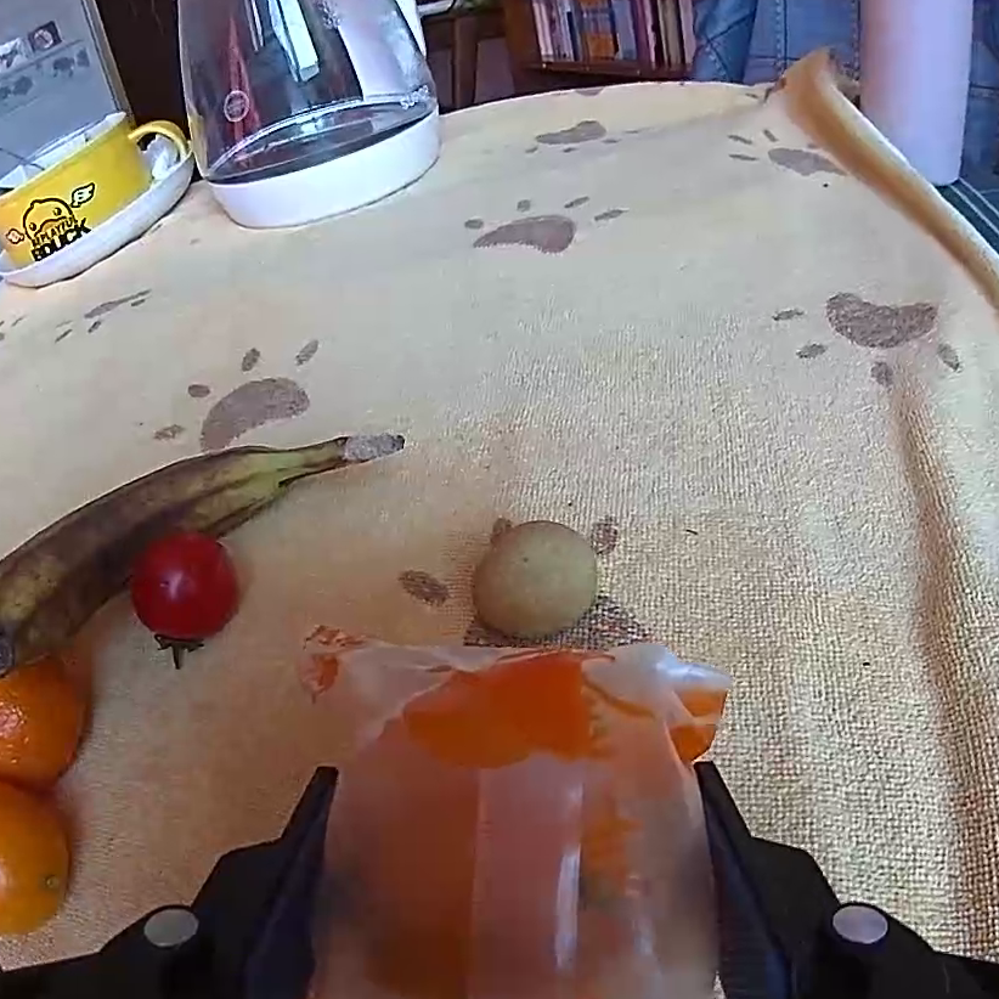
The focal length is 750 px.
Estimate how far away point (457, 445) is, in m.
0.22
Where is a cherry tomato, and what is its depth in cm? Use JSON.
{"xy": [185, 585], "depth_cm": 17.8}
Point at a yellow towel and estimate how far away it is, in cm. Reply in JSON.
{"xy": [766, 469], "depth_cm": 19.6}
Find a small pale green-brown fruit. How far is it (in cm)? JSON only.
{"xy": [535, 579], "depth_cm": 16.1}
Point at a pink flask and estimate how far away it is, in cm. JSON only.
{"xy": [914, 50], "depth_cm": 27.4}
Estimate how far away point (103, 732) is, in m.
0.17
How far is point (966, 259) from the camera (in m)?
0.25
